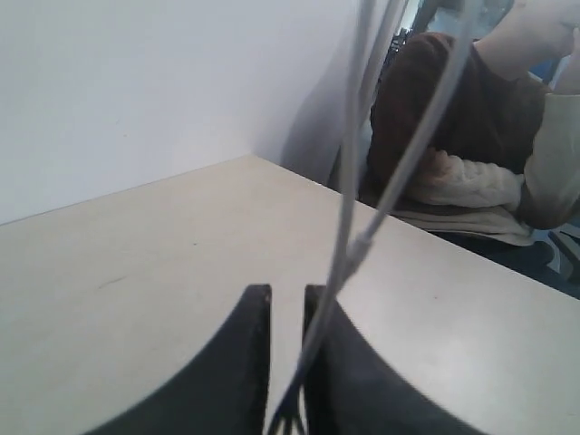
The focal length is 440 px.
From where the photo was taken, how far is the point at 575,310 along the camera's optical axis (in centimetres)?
62.9

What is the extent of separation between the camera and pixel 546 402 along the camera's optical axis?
1.436 ft

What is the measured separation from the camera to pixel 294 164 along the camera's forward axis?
3.544 feet

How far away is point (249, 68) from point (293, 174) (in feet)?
0.685

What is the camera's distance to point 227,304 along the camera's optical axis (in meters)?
0.450

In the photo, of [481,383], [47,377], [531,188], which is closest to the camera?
[47,377]

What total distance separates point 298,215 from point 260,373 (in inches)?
23.18

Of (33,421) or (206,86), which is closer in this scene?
(33,421)

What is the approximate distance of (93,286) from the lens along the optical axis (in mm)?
424

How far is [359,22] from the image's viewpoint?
3.311ft

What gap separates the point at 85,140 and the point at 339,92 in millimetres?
736

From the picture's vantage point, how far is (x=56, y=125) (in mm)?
479

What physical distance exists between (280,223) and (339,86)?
584mm

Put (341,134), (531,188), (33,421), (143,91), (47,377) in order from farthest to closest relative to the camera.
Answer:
(341,134) → (531,188) → (143,91) → (47,377) → (33,421)

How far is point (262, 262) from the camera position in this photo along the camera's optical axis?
534mm

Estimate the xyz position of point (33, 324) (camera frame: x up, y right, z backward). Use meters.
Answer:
(-0.104, -0.207, -0.367)

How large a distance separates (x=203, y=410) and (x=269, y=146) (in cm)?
87.6

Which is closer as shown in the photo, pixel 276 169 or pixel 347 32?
pixel 276 169

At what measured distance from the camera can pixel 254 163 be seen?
830mm

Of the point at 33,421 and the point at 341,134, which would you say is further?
the point at 341,134

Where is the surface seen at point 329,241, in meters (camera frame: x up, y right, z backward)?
(-0.062, 0.058, -0.626)

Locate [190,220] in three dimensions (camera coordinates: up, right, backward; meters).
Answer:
(-0.031, -0.128, -0.582)

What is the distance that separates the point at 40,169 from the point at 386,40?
960 millimetres
